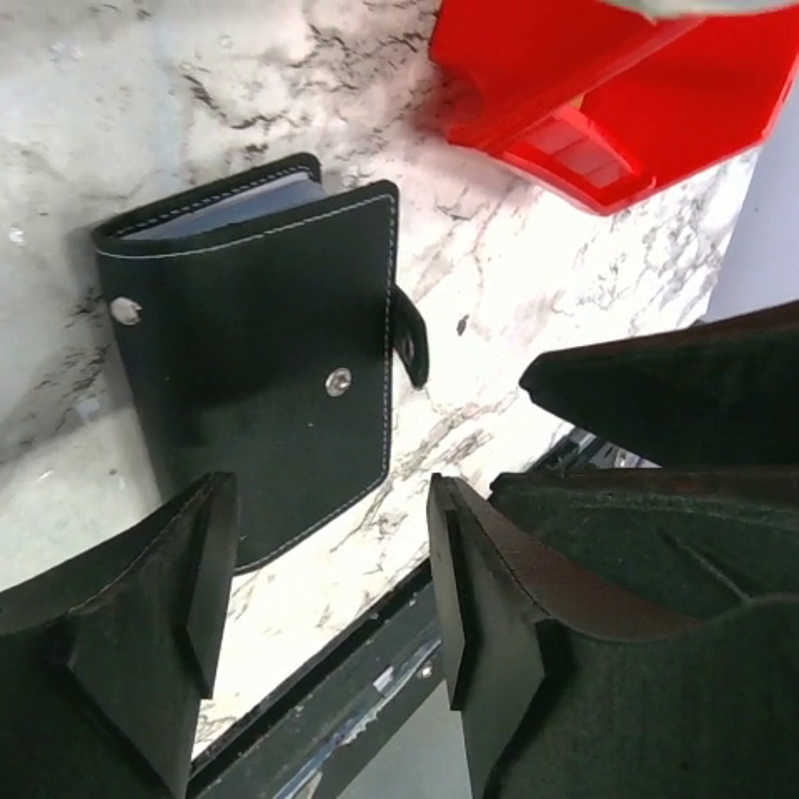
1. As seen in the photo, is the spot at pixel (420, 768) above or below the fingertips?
below
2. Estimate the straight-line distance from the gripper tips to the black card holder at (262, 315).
roughly 0.045 m
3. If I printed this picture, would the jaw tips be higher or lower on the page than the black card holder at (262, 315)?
lower
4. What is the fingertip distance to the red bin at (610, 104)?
roughly 0.204 m
